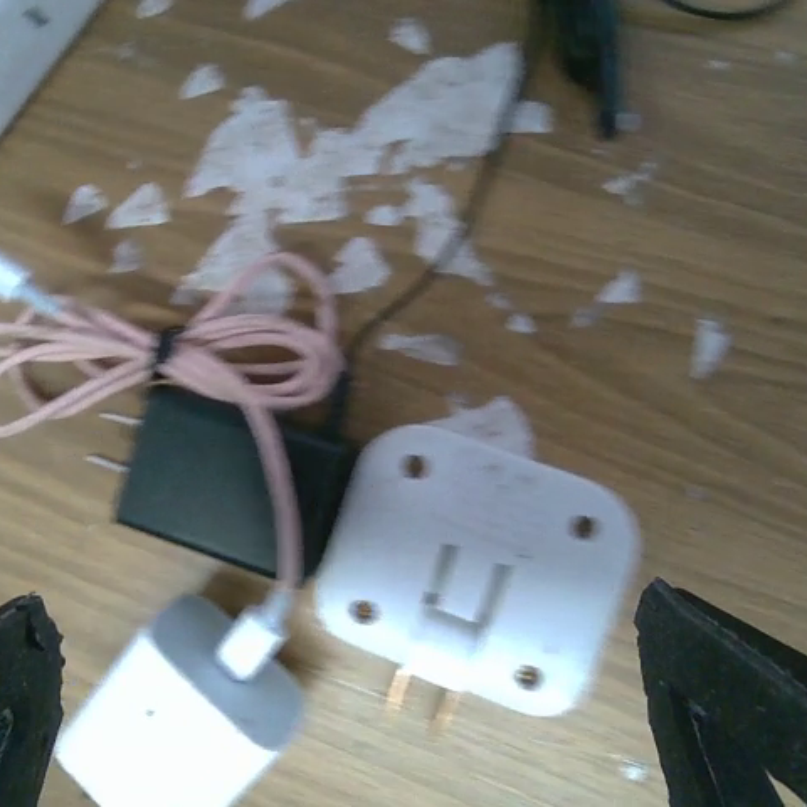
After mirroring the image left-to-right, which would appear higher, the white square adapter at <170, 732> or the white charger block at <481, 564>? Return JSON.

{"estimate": "the white charger block"}

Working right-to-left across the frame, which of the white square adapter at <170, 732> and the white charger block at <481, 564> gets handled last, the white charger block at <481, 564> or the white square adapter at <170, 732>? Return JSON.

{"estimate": "the white square adapter"}

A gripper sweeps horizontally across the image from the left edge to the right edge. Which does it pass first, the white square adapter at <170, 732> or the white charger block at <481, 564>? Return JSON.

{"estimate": "the white square adapter"}

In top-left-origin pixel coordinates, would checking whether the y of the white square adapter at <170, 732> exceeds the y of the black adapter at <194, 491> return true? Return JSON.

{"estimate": "yes"}

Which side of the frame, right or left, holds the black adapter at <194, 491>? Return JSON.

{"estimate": "left"}

